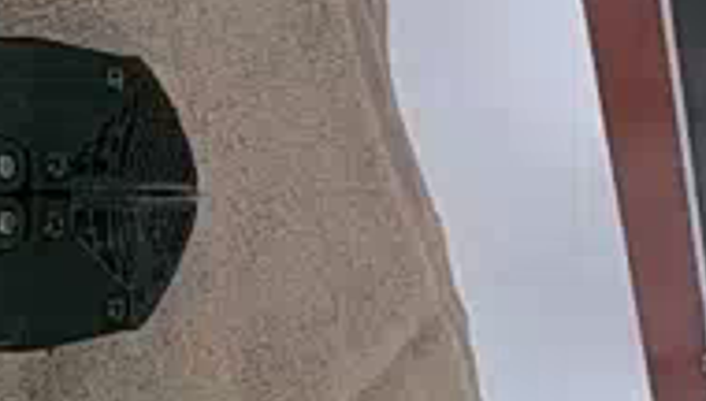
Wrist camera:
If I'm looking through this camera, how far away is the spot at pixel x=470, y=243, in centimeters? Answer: 35.6 centimeters
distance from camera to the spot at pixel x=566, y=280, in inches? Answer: 16.8 inches
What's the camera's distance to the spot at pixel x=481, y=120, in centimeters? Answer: 36.1 centimeters
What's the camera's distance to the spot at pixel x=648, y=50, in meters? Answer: 2.716 meters
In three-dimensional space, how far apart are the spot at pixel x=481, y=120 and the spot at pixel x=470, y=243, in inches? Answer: 2.2 inches
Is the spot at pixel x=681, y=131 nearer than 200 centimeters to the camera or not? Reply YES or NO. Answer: NO
